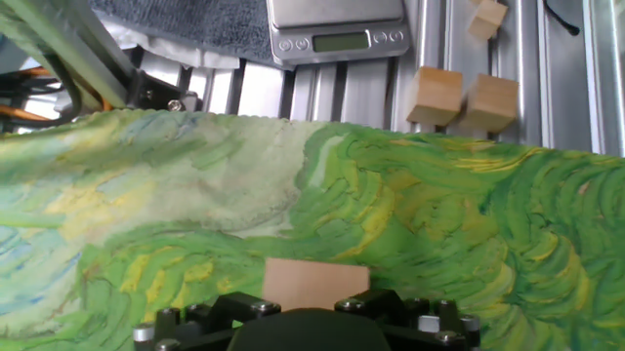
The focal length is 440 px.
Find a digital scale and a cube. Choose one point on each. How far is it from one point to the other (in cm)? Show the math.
Digital scale: at (326, 30), depth ≈ 33.7 cm
Cube: at (491, 111), depth ≈ 31.4 cm
Gap in the image plane ≈ 13.4 cm
Depth gap = 33.7 - 31.4 = 2.3 cm
Straight-line distance = √(gap in the image plane² + depth gap²) = √(13.4² + 2.3²) = 13.6 cm
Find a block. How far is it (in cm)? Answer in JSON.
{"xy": [305, 284], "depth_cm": 24.5}
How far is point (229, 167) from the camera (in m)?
0.32
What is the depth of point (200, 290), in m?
0.30
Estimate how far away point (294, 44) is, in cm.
33.4
